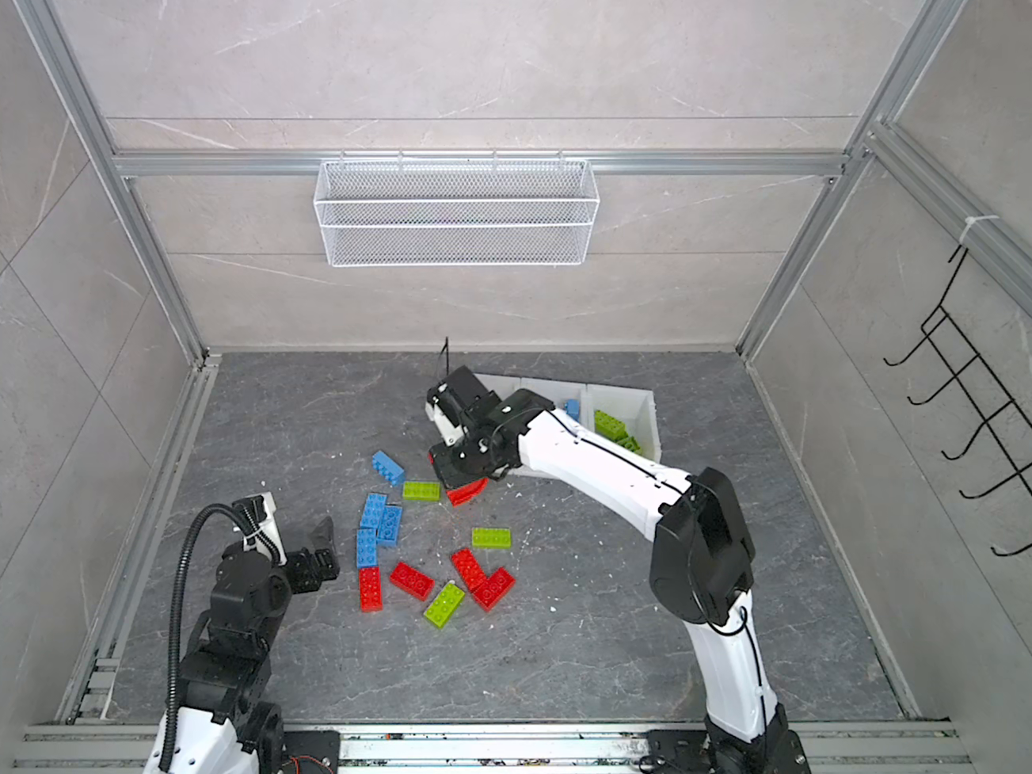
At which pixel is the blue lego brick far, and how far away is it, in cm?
(391, 470), 101.1 cm
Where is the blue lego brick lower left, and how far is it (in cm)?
(367, 536), 93.9 cm
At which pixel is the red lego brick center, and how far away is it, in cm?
(465, 562), 91.1 cm
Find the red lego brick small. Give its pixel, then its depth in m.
(415, 582), 0.891 m
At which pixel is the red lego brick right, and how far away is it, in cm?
(493, 587), 88.7 cm
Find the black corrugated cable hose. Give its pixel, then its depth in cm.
(225, 507), 62.6 cm
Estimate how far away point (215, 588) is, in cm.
58.9
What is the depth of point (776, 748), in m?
0.656
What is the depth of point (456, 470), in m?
0.819
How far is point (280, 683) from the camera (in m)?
0.820
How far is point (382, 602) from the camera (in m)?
0.895
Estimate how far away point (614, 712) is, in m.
0.794
